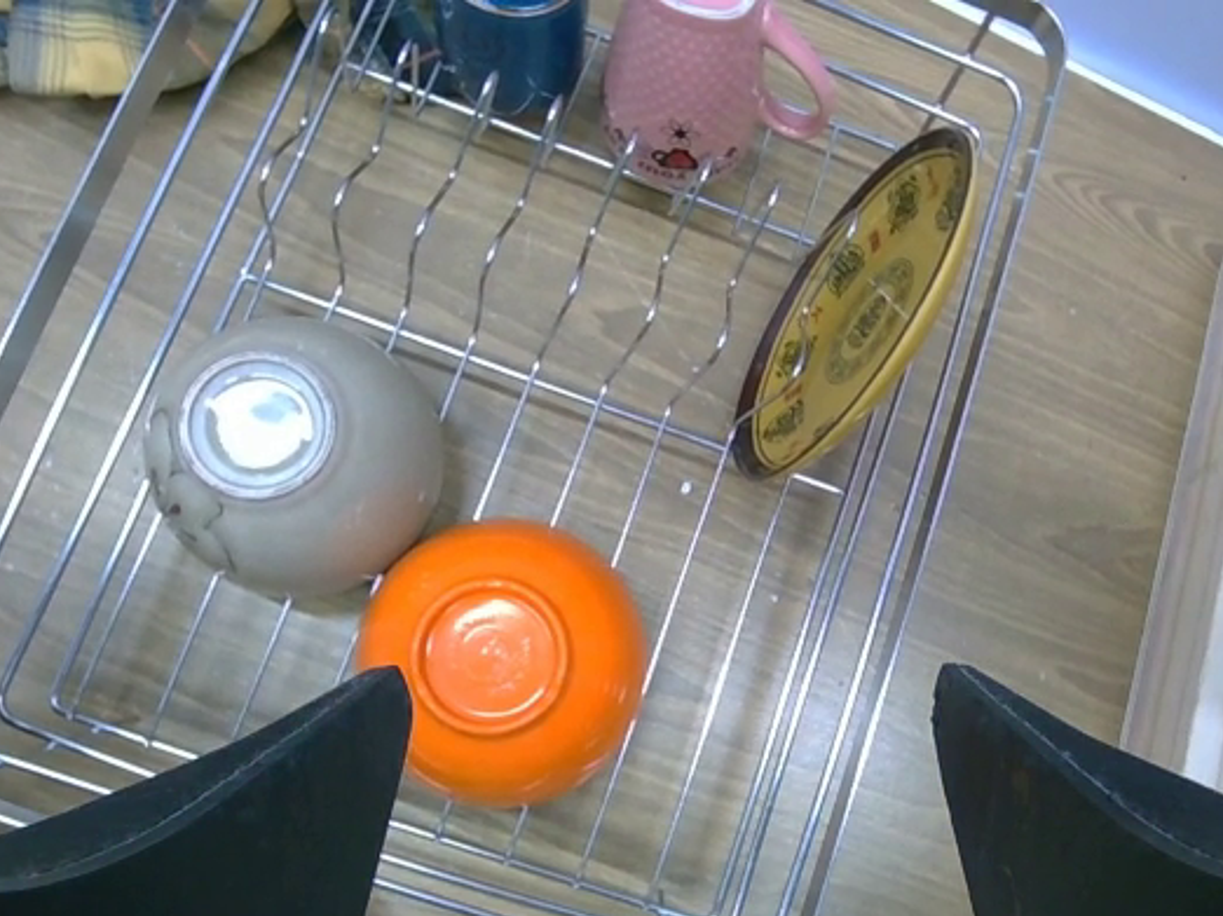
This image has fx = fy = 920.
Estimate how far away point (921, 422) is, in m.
0.45
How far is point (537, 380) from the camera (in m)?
0.42
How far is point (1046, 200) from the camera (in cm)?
47.3
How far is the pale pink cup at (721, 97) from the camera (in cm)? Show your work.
Real size ~ 9.6 cm
Edges: (603, 97), (835, 97)
Size in pixels = 835 - 603 = 232 px
Depth = focal length * real size / size in pixels = 920 * 9.6 / 232 = 38.1 cm
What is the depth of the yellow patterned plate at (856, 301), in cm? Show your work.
Real size ~ 14.0 cm
Edges: (756, 475), (966, 134)
Size in pixels = sqrt((966 - 756)**2 + (475 - 134)**2) = 400 px
Depth = focal length * real size / size in pixels = 920 * 14.0 / 400 = 32.2 cm
